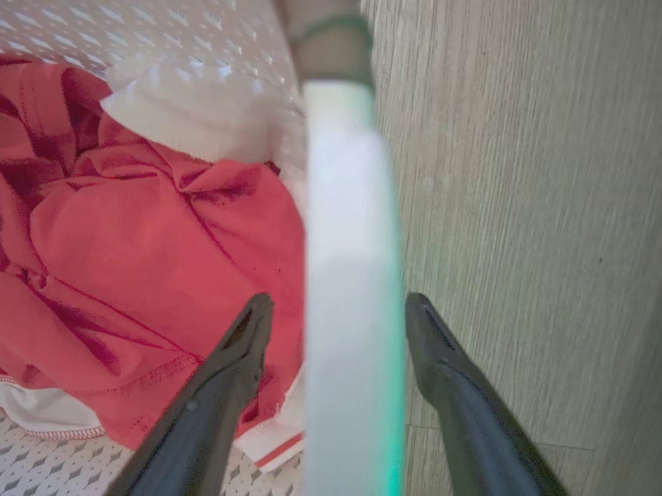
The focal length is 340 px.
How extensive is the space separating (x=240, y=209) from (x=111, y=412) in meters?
0.131

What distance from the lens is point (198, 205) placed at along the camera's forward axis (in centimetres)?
19.2

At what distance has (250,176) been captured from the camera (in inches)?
7.56

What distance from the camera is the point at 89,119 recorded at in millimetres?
202

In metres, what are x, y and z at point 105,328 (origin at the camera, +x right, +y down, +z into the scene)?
(-0.131, 0.047, 0.195)

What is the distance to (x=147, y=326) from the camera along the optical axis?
19.9 centimetres

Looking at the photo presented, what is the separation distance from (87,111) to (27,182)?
55 mm

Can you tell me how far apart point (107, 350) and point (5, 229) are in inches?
3.47

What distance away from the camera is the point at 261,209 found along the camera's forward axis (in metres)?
0.188

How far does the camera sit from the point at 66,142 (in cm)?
19.7

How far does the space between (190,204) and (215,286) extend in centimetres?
4.9

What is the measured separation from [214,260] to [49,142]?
12.4 cm

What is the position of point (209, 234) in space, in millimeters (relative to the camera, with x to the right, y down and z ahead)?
(-69, -8, 192)

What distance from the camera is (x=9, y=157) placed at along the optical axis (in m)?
0.188

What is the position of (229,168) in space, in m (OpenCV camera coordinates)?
(-0.057, -0.045, 0.188)

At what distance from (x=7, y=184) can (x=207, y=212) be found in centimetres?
11.5

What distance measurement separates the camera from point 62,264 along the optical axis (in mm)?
184

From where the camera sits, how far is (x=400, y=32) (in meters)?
0.187
